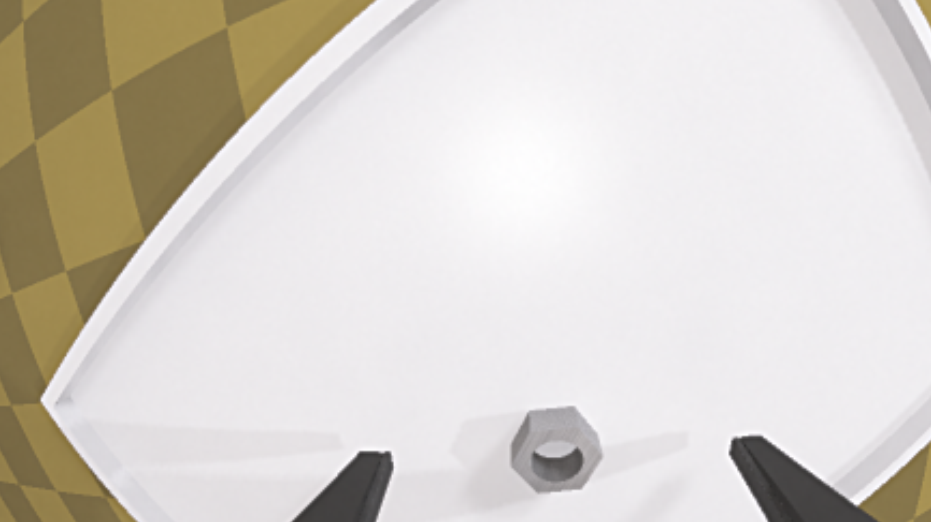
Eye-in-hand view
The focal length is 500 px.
As shown by the wrist cam, the gripper reaches the tray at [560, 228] in aim by moving up.
The sideways correction needed to align the end effector with the nut is 0.2cm left.
Moving straight along its axis, the tool tip reaches the level of the tray after 1.2cm.
Measured left/right from the fingertips, the tray sits 0.2cm left.
